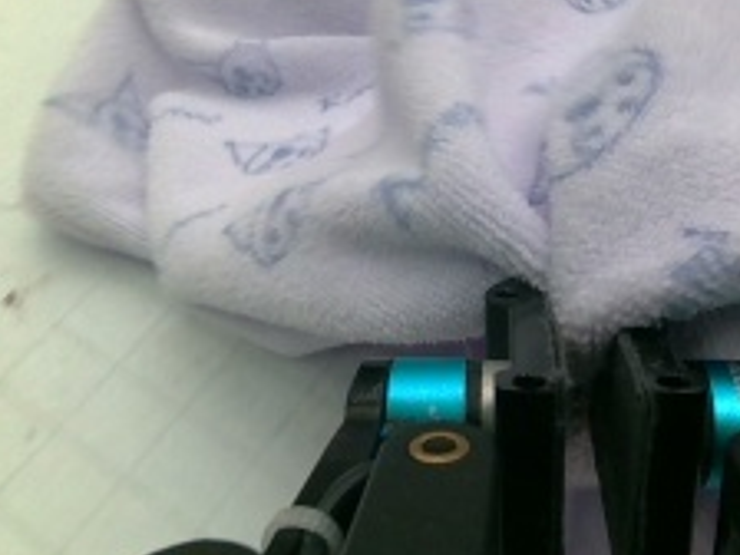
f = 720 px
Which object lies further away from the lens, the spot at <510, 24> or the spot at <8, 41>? the spot at <8, 41>
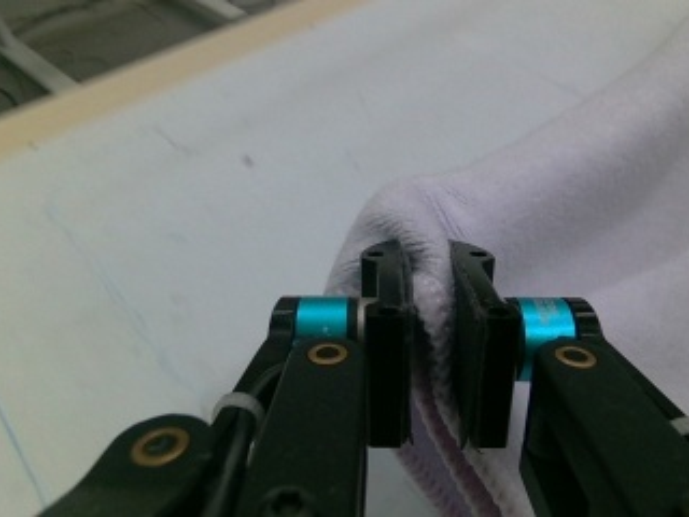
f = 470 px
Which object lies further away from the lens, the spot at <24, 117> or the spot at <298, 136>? the spot at <24, 117>
